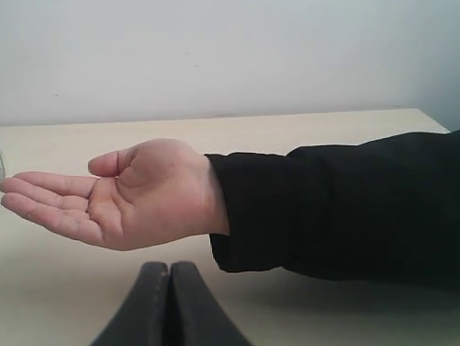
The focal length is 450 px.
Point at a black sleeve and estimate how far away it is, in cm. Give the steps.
Position in the image: (371, 210)
Edges: (334, 145), (339, 277)
Size in pixels = √((339 − 334)² + (277 − 145)²) = 132 px
True size ≈ 8.7 cm
Depth = focal length × true size ÷ size in pixels = 450 × 8.7 ÷ 132 = 29.7 cm
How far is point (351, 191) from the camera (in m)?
0.279
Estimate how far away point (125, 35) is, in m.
0.634
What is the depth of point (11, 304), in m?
0.380
